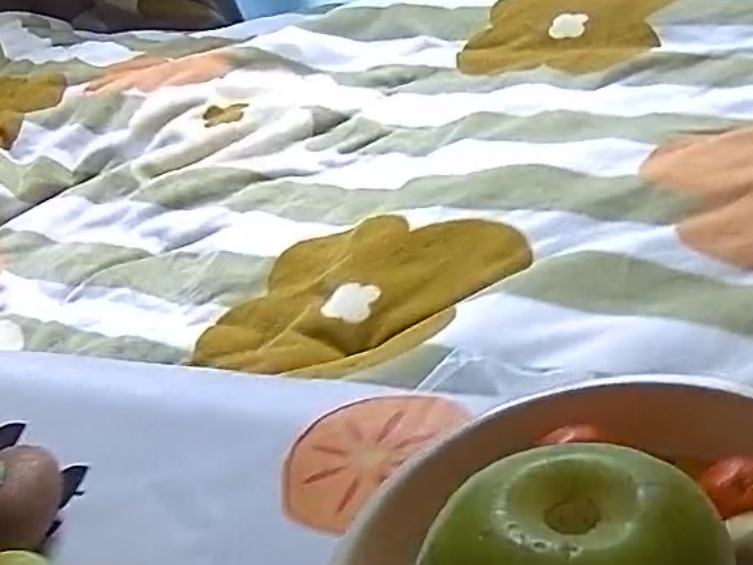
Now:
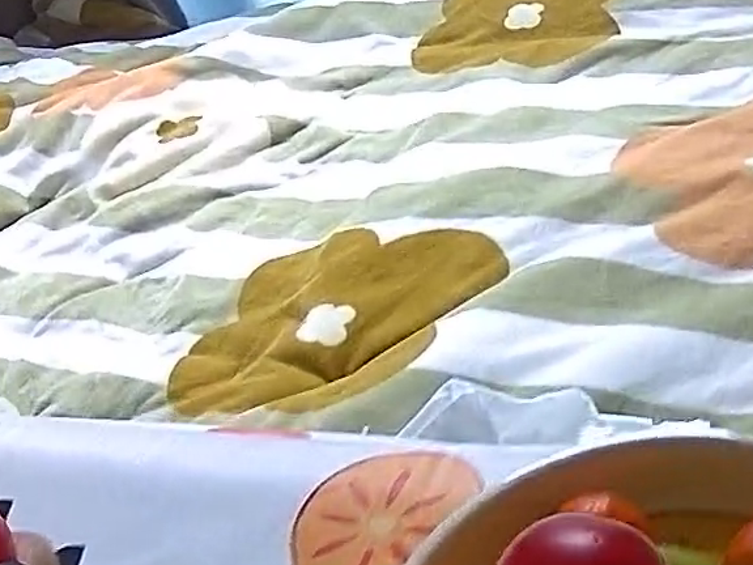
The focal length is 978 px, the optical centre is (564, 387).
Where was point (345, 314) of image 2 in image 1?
[371, 293]
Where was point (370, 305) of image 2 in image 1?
[395, 286]
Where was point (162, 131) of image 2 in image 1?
[209, 116]
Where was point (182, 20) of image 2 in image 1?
[236, 14]
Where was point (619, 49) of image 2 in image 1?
[658, 60]
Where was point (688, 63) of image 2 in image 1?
[724, 77]
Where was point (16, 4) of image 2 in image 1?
out of view
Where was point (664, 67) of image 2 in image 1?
[701, 80]
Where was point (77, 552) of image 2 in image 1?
[81, 472]
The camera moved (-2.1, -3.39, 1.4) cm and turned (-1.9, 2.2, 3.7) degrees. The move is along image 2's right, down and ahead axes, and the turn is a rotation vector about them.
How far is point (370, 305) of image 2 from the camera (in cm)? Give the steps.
Match in image 1: (395, 286)
Lens distortion: small
With the camera's turn undone = (395, 286) rotated by (1.9, -2.2, -3.7) degrees = (348, 265)
Disparity in y = 265 - 305 = -40 px
Pixels from centre = 265 - 387 = -122 px
Depth = (focal length · move down - pixels from centre · move ahead) / disparity = (978 · (-3.39) - (-122) · 1.4) / (-40) = (-3315.42 - (-170.8)) / (-40) = -3144.62 / (-40) = 78.6 cm
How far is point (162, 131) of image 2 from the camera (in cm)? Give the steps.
Match in image 1: (209, 116)
Lens distortion: too large to triangulate
Estimated depth ≈ 109.3 cm
